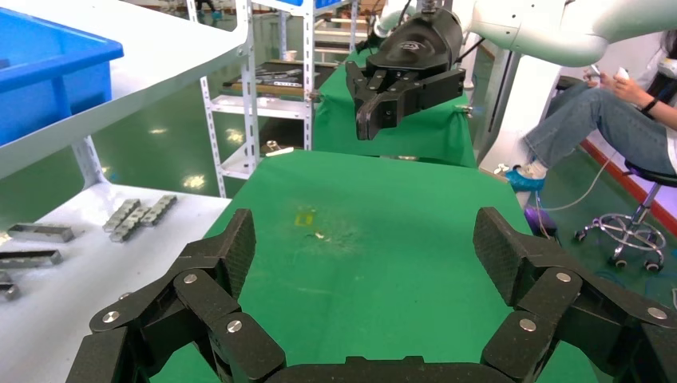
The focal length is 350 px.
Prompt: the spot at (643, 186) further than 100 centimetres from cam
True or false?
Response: True.

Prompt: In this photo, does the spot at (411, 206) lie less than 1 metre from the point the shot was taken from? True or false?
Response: True.

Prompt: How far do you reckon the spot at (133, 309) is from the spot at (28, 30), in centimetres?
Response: 45.5 centimetres.

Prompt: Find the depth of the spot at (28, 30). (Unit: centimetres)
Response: 38.0 centimetres.

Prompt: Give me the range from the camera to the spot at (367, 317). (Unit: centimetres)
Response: 48.7 centimetres.

